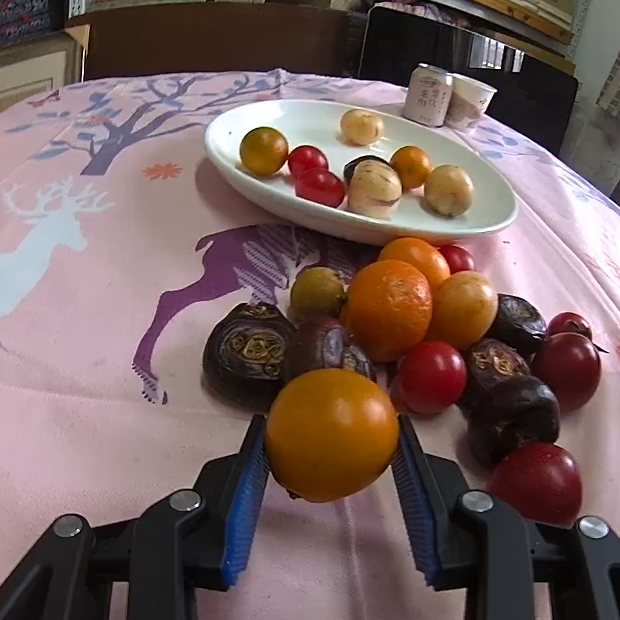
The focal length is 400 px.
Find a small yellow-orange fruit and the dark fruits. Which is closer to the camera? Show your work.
Small yellow-orange fruit: pixel (332, 443), depth: about 9.6 cm
Dark fruits: pixel (513, 417), depth: about 13.5 cm
Depths: 9.6 < 13.5
Answer: small yellow-orange fruit
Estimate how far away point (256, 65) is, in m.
1.03
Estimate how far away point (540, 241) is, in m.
0.31
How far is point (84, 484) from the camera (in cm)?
11.4
